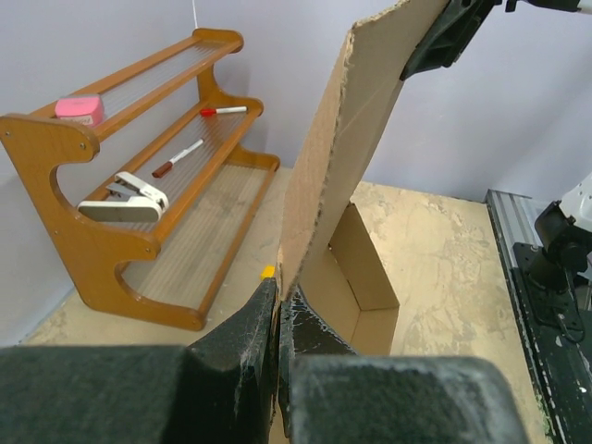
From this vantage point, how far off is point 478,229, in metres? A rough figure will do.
Its depth is about 0.76 metres.
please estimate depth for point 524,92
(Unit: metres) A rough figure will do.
Roughly 0.73 metres.
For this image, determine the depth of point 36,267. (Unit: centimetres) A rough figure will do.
The depth is 52 centimetres.
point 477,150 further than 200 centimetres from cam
no
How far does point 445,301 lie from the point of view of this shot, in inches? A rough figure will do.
24 inches.
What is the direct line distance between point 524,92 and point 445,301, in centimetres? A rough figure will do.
That's roughly 47 centimetres.
